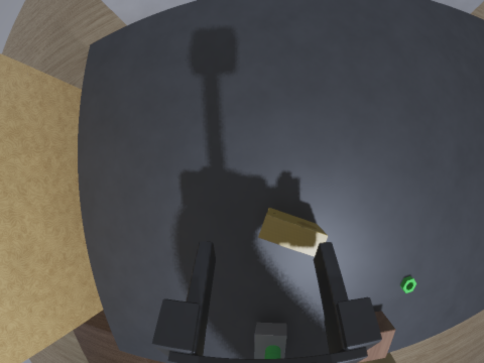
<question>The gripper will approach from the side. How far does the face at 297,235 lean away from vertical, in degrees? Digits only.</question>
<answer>90</answer>
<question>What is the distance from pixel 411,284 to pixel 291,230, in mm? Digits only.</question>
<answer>209</answer>
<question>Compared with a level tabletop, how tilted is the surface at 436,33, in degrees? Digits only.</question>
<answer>0</answer>
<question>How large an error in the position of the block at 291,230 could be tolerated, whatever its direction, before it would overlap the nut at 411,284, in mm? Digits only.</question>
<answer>150</answer>
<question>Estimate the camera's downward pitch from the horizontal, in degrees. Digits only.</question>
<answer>81</answer>
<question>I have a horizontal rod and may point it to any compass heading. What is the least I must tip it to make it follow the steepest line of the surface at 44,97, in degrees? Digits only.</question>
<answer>90</answer>
